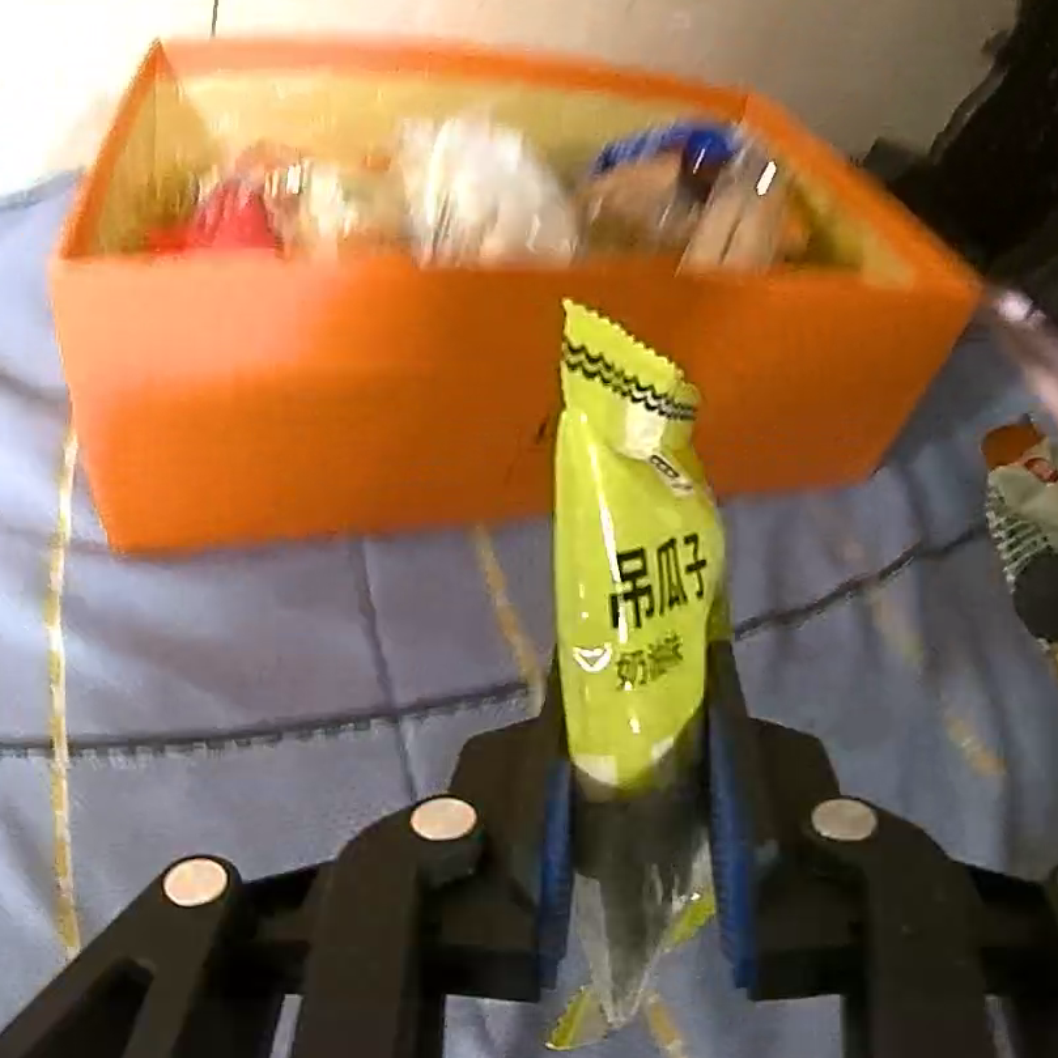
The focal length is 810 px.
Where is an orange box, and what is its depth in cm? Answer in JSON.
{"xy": [247, 395], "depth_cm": 20.4}
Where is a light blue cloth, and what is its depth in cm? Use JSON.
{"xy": [262, 702], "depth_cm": 21.7}
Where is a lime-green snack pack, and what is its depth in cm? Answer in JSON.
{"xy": [640, 536], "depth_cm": 9.4}
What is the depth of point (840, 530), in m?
0.352
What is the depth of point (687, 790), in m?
0.096
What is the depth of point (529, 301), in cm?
22.1
